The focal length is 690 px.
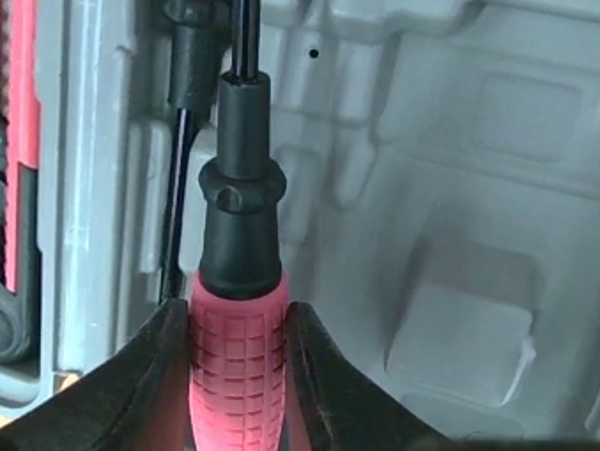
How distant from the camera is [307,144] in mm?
147

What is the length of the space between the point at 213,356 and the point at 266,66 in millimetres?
60

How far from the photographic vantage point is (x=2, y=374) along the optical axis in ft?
0.590

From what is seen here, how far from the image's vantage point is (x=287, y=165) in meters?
0.149

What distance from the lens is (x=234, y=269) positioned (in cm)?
12.8

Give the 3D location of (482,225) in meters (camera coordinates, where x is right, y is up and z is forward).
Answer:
(0.039, 0.000, 0.150)

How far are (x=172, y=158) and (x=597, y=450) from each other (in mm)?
127

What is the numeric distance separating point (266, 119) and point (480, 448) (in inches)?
3.58

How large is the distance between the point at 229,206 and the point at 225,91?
0.021 meters

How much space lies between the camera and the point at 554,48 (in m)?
0.134

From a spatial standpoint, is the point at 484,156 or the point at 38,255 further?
the point at 38,255

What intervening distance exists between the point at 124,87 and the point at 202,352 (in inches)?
2.23

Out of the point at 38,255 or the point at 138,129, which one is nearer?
the point at 138,129

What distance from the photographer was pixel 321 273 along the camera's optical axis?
0.162 meters

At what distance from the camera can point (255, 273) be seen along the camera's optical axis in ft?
0.424

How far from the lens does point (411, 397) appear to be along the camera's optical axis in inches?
6.51

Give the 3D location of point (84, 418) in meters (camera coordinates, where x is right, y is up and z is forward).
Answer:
(-0.027, -0.024, 0.083)

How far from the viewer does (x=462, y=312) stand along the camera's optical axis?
0.146m

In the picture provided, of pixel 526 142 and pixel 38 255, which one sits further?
pixel 38 255

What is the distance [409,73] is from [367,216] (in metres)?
0.033

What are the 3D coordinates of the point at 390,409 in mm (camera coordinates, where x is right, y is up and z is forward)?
(12, -24, 90)
